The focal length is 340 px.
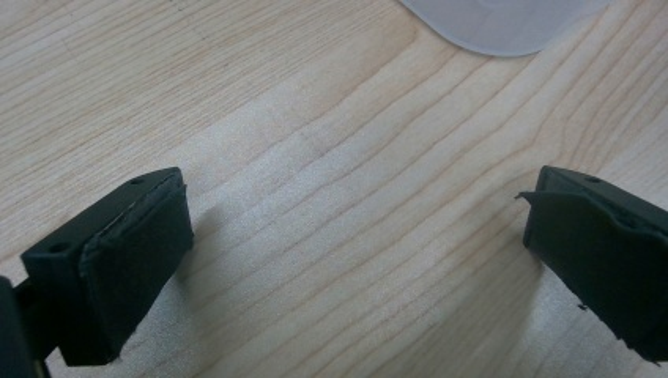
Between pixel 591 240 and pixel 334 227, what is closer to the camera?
pixel 591 240

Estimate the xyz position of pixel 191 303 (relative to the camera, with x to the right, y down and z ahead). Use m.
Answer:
(-0.038, 0.030, 0.091)

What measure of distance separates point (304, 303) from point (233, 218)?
0.104 ft

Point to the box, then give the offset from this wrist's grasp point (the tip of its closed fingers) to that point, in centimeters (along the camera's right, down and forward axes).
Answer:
[506, 24], offset (5.4, -6.3, 1.5)

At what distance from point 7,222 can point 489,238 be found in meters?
0.14

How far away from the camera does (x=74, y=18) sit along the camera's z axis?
0.13 m

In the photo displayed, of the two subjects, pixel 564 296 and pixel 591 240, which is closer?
pixel 591 240

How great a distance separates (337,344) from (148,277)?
4.8 centimetres

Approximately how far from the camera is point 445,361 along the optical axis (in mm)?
86

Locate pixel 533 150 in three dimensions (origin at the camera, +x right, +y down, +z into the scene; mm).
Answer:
(63, -12, 108)

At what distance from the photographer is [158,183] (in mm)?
75

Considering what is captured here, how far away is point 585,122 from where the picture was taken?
11.2 cm

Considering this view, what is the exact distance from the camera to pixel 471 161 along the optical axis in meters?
0.11

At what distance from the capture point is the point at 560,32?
12.6 cm

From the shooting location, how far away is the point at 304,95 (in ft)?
0.38

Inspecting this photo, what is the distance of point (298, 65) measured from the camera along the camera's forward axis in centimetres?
12.0

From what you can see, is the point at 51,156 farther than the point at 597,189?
Yes

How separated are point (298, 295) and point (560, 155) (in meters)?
0.09
